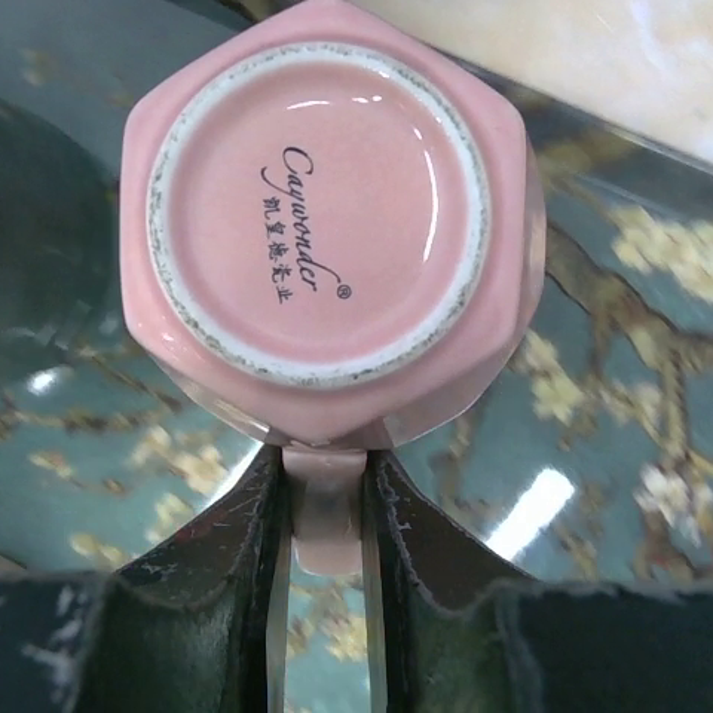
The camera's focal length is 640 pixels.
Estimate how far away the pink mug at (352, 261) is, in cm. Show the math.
Actual size ≈ 6.4 cm
Opposite edges: (202, 57), (462, 410)
Size in the image = sqrt((462 - 202)^2 + (410 - 57)^2) = 438 px
Depth = focal length * actual size / size in the image = 640 * 6.4 / 438 = 9.4 cm
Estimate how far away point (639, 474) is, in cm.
20.0
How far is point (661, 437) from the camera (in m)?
0.199
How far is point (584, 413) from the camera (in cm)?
19.9
